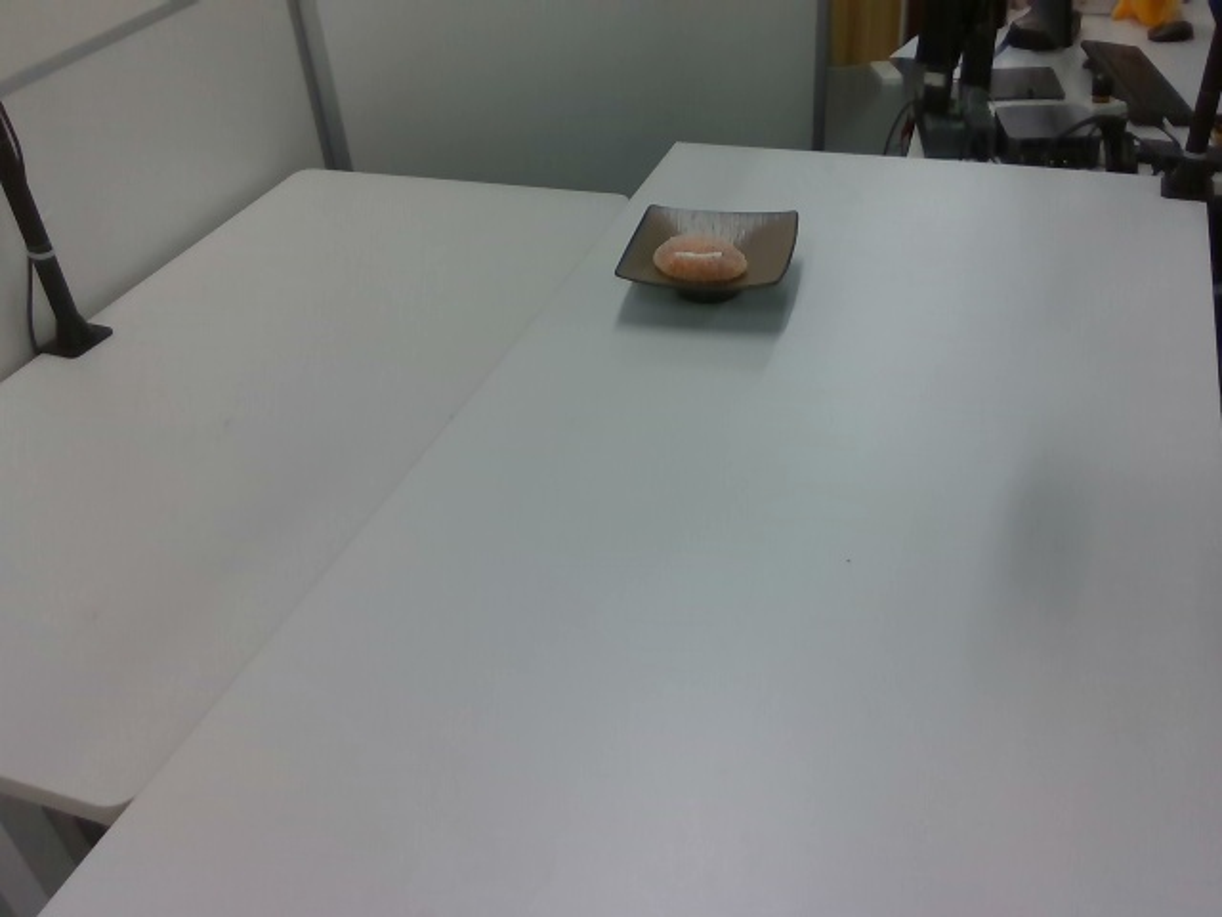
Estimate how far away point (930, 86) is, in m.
0.98
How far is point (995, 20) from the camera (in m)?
1.01
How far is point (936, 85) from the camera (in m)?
0.98
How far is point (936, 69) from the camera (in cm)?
95.8
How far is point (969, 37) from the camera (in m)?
0.96
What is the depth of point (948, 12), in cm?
93.2
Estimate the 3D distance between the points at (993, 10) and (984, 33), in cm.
4.3
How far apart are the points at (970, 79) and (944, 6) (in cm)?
14.2
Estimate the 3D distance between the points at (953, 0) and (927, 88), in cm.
7.8
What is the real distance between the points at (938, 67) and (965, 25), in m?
0.05
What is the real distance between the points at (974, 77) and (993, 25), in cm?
5.4
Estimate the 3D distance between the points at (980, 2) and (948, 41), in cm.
5.5
